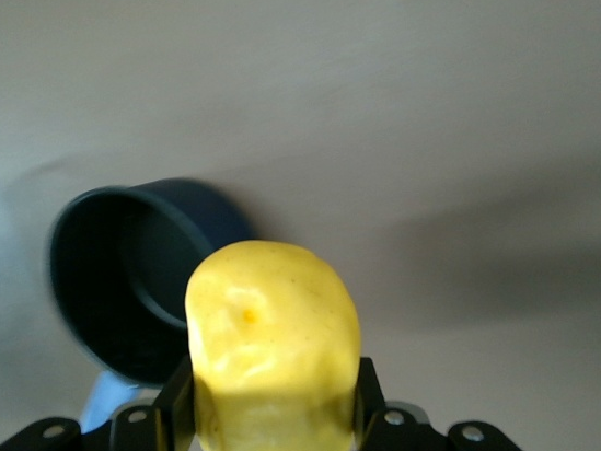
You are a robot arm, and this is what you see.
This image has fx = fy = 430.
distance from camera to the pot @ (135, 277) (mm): 423
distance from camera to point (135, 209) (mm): 409
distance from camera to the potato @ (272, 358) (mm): 131
